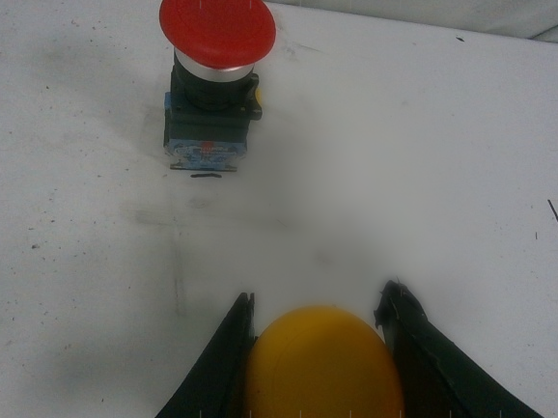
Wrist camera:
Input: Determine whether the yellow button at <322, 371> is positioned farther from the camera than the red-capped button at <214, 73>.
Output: no
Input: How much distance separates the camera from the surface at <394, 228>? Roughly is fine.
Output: 20 centimeters
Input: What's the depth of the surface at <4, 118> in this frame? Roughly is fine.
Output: 17 centimeters
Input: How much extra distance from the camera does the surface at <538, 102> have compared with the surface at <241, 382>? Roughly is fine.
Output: 20 centimeters
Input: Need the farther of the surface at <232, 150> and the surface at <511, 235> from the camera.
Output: the surface at <511, 235>
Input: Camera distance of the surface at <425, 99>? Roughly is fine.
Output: 25 centimeters
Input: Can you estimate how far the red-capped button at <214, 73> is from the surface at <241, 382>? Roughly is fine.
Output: 10 centimeters
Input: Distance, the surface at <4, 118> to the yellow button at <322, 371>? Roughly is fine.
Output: 18 centimeters
